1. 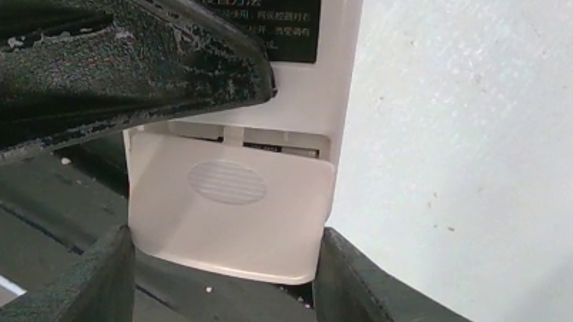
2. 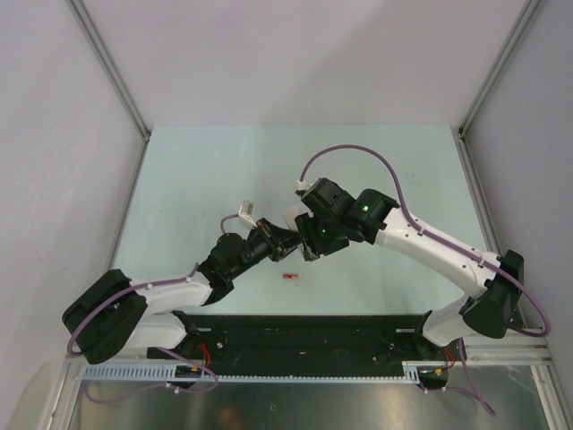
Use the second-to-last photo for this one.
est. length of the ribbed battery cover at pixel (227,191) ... 47 millimeters
